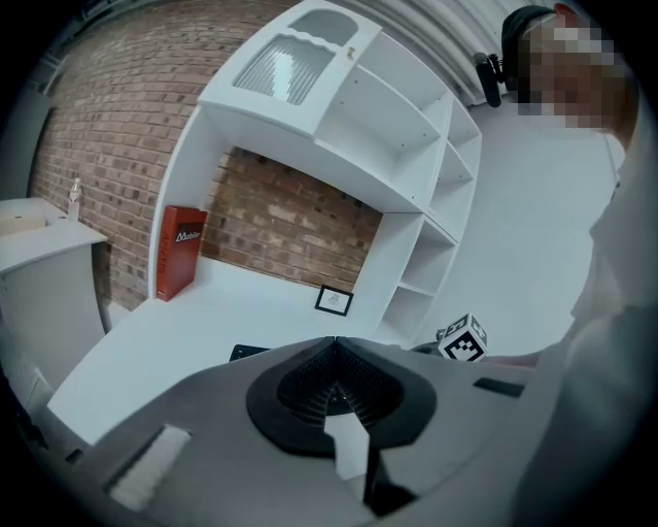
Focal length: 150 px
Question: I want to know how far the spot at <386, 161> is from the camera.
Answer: around 23.9 in

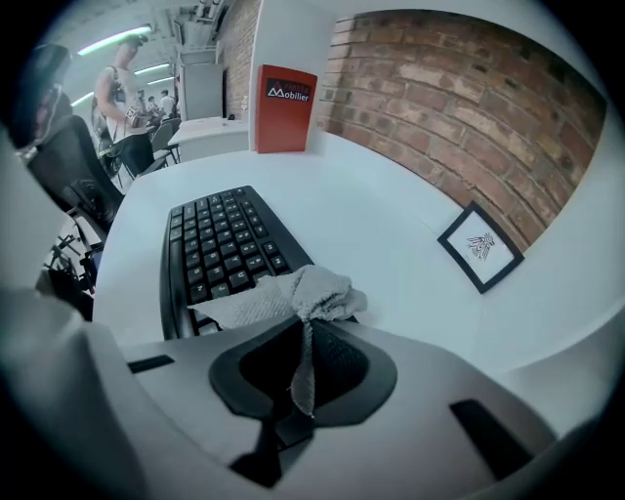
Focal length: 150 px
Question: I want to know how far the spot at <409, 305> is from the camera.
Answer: around 6.2 in

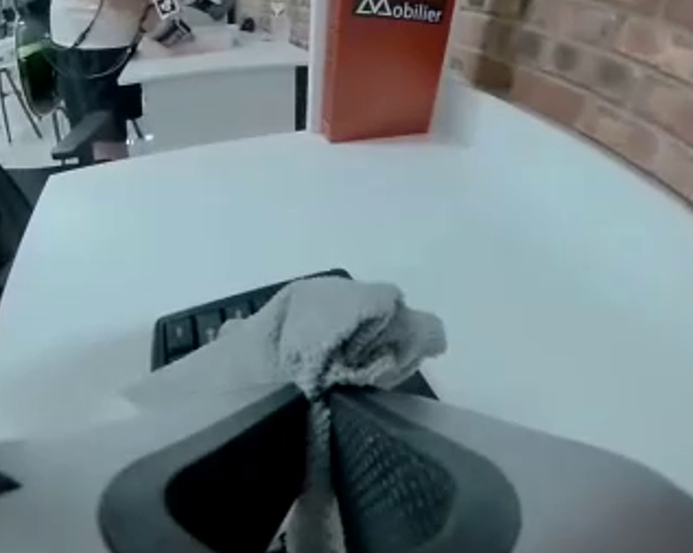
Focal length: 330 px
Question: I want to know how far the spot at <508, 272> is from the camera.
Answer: around 11.3 in

